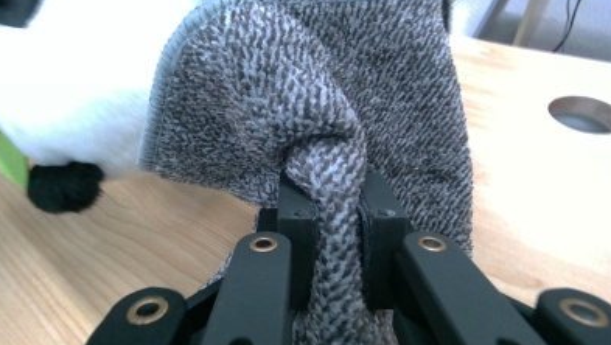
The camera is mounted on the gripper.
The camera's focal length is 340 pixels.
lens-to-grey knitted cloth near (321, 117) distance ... 82 mm.
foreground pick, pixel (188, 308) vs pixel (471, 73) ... Pixel (188, 308).
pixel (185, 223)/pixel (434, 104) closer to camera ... Pixel (434, 104).
